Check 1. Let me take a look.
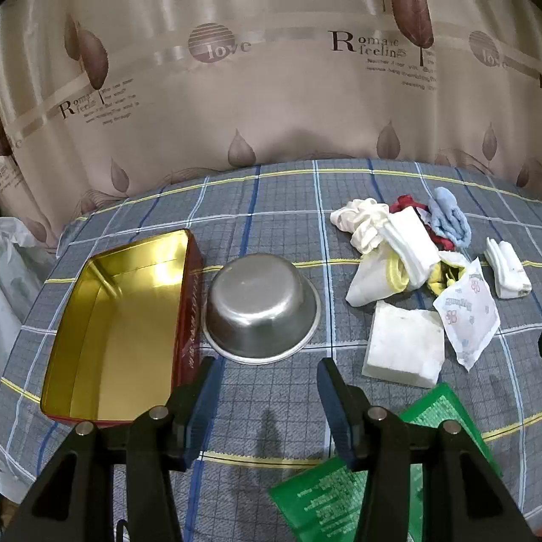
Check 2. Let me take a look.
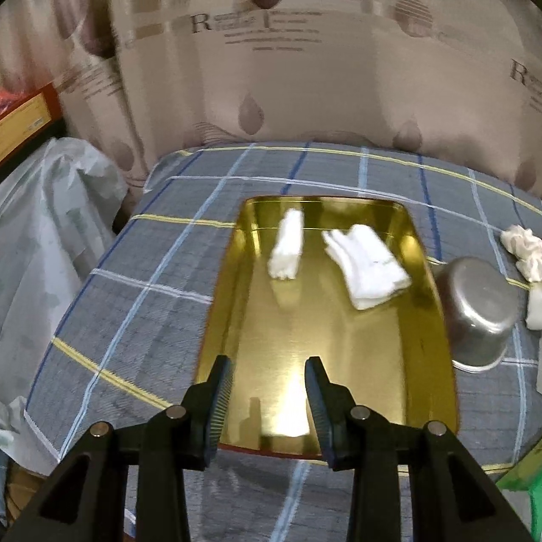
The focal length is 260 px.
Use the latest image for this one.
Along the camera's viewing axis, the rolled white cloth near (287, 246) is 227 mm out.
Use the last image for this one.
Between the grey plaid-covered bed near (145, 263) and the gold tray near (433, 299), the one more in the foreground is the gold tray.
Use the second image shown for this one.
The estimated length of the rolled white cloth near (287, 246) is 72 mm.
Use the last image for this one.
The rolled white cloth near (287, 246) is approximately 25 mm in width.
